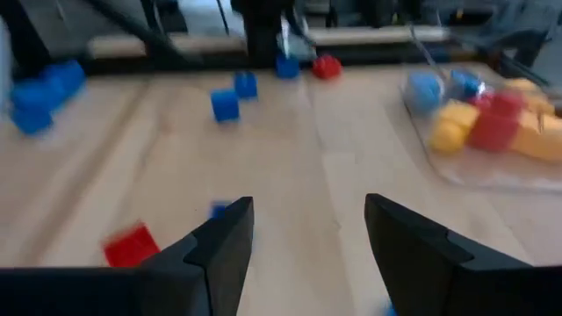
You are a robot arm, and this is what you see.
Compared with the fingertips, the red block @ (132, 246) sits off to the side by 0.119 metres left.
The remaining forward travel before the fingers are even with the yellow block @ (457, 115) is 0.198 metres.
Relative to my fingers, the small blue block @ (223, 96) is on my left.
The horizontal offset in the image from the tool tip to the yellow block @ (457, 115) is 0.173 metres right.
